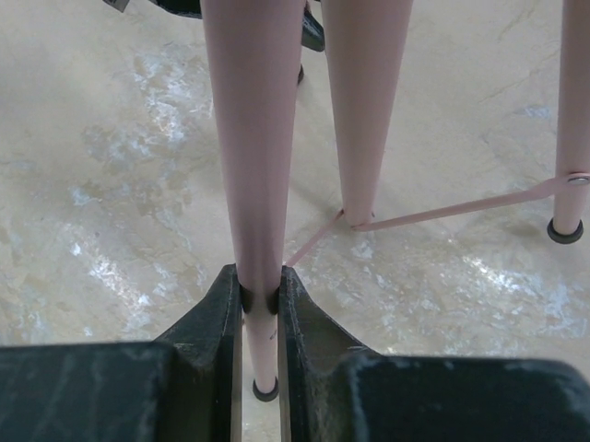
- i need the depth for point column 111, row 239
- 33.0 cm
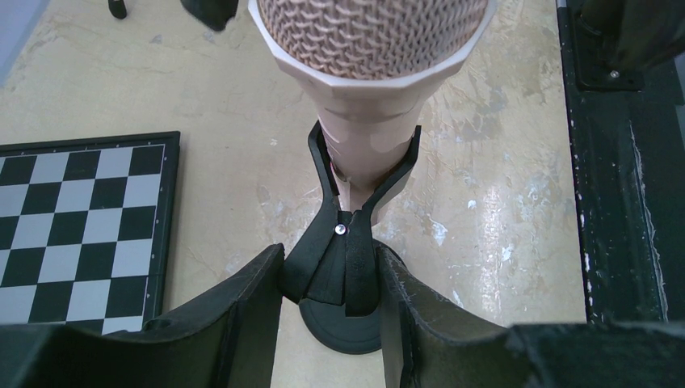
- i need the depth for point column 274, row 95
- 42.0 cm
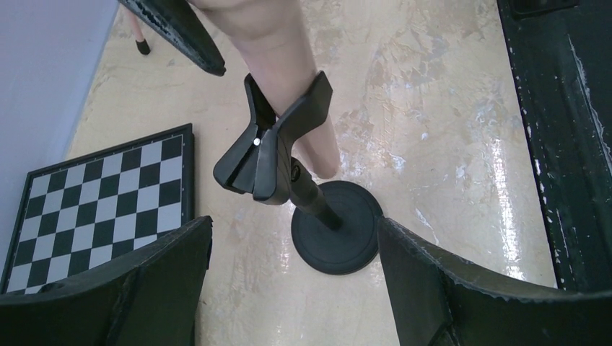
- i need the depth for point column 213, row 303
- 37.5 cm
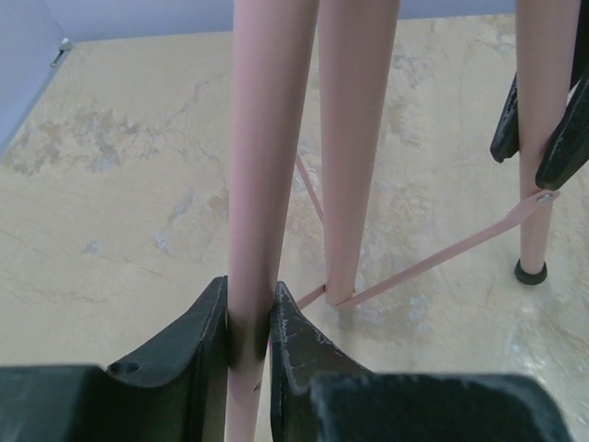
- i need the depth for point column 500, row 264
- 31.1 cm
